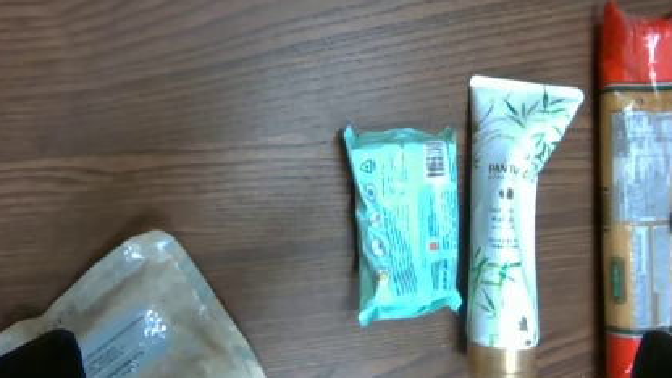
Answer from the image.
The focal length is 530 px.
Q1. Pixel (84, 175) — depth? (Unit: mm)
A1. about 335 mm

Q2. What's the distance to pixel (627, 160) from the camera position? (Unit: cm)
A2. about 36.9 cm

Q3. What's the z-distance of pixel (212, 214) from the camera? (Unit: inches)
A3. about 13.8 in

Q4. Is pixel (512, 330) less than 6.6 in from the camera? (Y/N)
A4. N

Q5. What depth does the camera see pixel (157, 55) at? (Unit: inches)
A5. about 13.3 in

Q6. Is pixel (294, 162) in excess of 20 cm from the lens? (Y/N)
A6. Y

